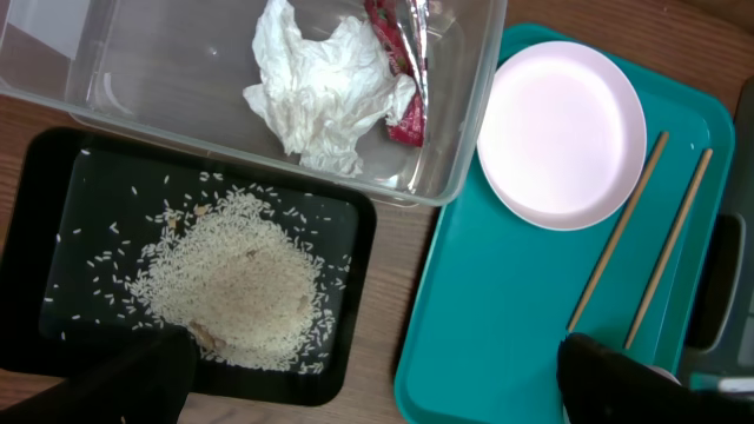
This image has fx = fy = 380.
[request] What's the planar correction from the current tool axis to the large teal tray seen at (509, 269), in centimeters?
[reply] 13.5 centimeters right; 15.1 centimeters down
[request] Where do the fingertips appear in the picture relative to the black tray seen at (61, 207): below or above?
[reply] Below
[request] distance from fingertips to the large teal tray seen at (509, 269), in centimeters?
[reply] About 32.6 centimeters
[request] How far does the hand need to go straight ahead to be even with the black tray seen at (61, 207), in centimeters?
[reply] About 21.6 centimeters
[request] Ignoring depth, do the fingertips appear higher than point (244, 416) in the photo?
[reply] Yes
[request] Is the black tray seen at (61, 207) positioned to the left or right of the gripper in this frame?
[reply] Left
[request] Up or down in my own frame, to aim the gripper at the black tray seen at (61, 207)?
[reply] Down
